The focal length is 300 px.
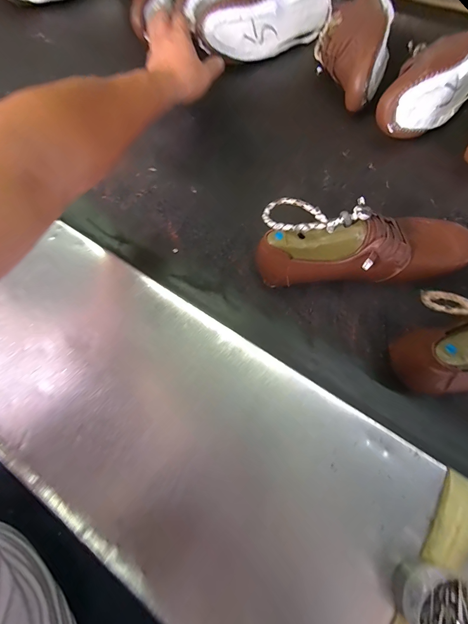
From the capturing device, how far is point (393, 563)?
0.845ft

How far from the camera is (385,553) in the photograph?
0.855 feet

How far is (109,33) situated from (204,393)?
83.2 cm

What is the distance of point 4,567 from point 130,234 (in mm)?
379

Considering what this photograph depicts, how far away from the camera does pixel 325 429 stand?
286 millimetres

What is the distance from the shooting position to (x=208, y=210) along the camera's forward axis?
0.414 m

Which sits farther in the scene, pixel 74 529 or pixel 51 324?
pixel 51 324

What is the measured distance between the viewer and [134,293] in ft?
1.083

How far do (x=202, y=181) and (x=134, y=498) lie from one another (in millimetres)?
389

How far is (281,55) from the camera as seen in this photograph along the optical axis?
0.504 meters

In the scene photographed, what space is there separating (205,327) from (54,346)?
16.7 centimetres

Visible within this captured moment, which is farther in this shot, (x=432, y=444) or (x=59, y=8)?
(x=59, y=8)

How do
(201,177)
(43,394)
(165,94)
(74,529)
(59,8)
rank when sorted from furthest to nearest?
(59,8)
(201,177)
(165,94)
(43,394)
(74,529)

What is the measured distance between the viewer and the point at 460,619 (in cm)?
22.5

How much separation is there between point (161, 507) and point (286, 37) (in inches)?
27.21

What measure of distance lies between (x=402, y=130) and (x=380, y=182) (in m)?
0.072

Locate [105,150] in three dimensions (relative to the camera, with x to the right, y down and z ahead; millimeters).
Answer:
(-130, -163, 284)

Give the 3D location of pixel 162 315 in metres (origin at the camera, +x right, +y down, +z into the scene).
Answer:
(-0.080, 0.003, 0.323)

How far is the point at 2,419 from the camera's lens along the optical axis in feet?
0.971

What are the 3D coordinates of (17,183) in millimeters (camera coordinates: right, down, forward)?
(-164, -97, 210)

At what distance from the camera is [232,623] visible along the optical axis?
0.803 feet

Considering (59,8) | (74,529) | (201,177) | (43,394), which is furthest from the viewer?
(59,8)
